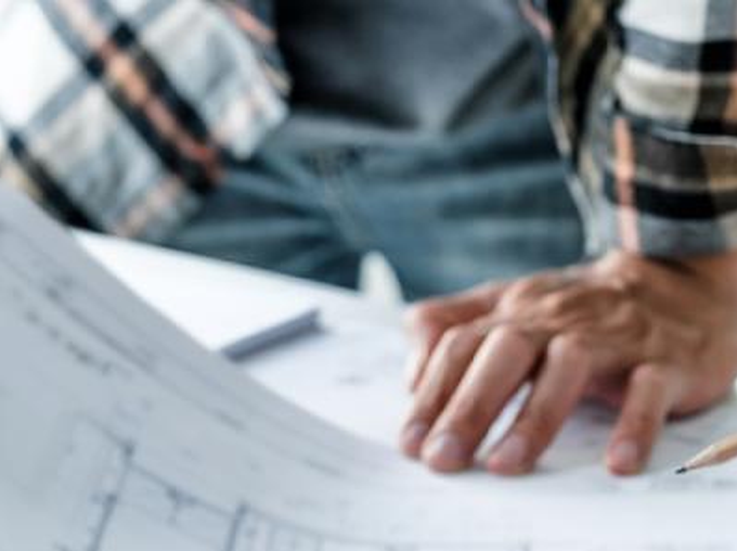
Input: Is the shirt cuff at (702,186) more distant from the camera than 0.81 m?
a) Yes
b) No
Output: a) Yes
Input: I need to know if the floor plan drawing is closer than 0.6 m to the camera.
a) No
b) Yes
Output: a) No
Input: Please report the distance between the lens and point (611,297).
a) 0.64 m
b) 1.24 m
c) 0.32 m
Output: b) 1.24 m
Input: Give me the direct distance from the denim jeans at (400,208) to point (665,212).
a) 0.41 m
b) 0.27 m
Output: b) 0.27 m
Input: Is the denim jeans more remote from the camera than point (559,295)?
a) Yes
b) No
Output: a) Yes
Input: i need the depth for point (145,184)
a) 0.99 m
b) 0.66 m
c) 1.51 m
d) 0.43 m
Output: c) 1.51 m
Input: Estimate depth: point (665,212).
a) 1.28 m
b) 0.86 m
Output: a) 1.28 m
Input: distance from the shirt cuff at (702,186) to the floor plan drawing at (310,546)?
a) 1.19 m
b) 0.31 m
c) 0.61 m
d) 2.34 m
Output: b) 0.31 m
